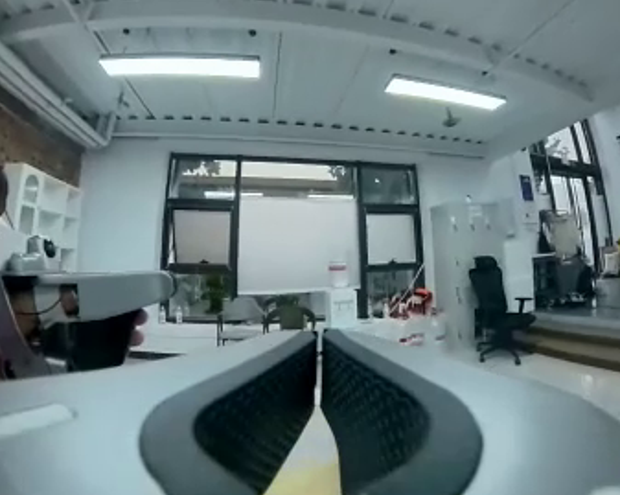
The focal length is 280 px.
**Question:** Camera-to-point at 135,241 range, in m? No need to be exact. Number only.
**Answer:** 3.0

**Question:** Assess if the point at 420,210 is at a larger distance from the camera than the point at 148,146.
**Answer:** yep

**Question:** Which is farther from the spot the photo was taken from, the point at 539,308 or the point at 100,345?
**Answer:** point at 539,308

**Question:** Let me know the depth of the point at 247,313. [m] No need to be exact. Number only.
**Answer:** 3.0

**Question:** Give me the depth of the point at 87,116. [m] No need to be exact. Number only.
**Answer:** 2.6

